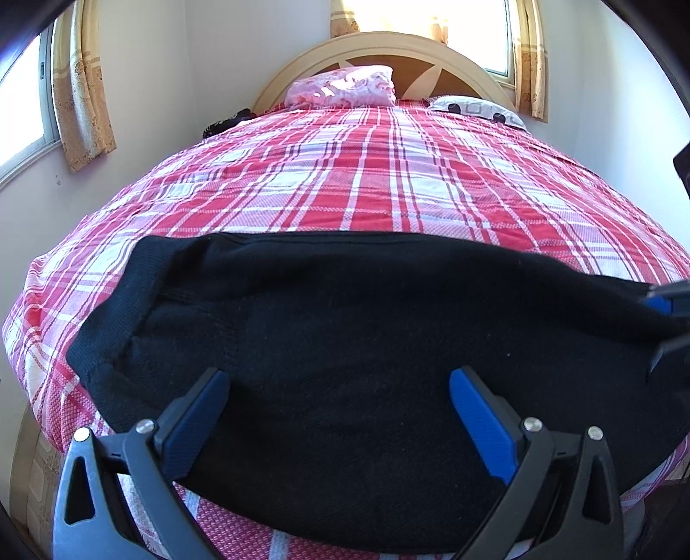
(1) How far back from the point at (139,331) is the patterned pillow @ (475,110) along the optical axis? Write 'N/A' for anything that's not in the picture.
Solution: 91.6 centimetres
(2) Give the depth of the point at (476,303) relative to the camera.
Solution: 11.9 centimetres
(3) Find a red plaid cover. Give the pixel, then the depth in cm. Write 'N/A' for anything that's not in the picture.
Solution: (367,181), 27.6 centimetres
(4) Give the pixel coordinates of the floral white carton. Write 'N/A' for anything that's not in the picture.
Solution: N/A
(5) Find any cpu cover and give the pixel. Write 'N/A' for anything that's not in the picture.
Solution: N/A
